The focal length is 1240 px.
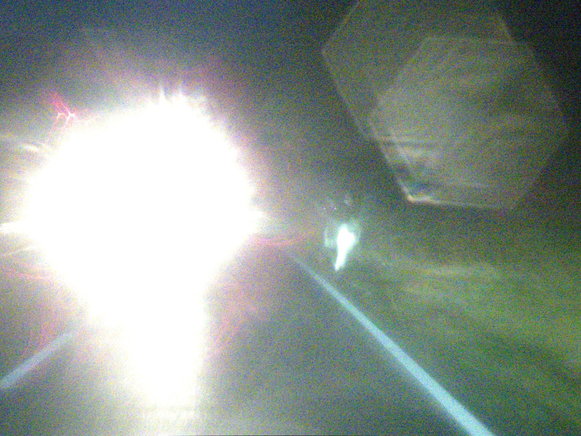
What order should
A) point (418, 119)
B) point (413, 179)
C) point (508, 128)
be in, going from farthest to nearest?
1. point (418, 119)
2. point (413, 179)
3. point (508, 128)

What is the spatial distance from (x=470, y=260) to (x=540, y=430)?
45.2 ft

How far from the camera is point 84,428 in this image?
828cm

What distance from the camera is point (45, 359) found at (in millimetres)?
11664

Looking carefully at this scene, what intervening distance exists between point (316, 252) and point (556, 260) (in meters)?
15.2

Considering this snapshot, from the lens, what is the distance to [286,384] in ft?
33.2

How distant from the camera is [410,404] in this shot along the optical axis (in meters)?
9.39

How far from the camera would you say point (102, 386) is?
32.7 ft

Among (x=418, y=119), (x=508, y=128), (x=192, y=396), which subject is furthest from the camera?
(x=418, y=119)

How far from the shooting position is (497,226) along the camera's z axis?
23.4 m

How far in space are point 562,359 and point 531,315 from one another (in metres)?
2.64

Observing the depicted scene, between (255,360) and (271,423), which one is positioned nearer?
(271,423)

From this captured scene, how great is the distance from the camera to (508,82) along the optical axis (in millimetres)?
27789

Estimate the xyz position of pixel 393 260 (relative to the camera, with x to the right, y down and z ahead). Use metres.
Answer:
(2.14, 0.87, 25.94)

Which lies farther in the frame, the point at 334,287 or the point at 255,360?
the point at 334,287

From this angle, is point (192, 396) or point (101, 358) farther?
point (101, 358)

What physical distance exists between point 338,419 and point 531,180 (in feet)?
51.7

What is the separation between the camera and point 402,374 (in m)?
11.1

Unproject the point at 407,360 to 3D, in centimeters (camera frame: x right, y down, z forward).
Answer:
(112, 135, 1193)

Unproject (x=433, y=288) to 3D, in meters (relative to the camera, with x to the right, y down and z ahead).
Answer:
(2.24, 1.10, 19.57)

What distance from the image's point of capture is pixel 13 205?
133 feet

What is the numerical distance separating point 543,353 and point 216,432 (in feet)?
18.0

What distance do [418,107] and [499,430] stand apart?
30596 mm
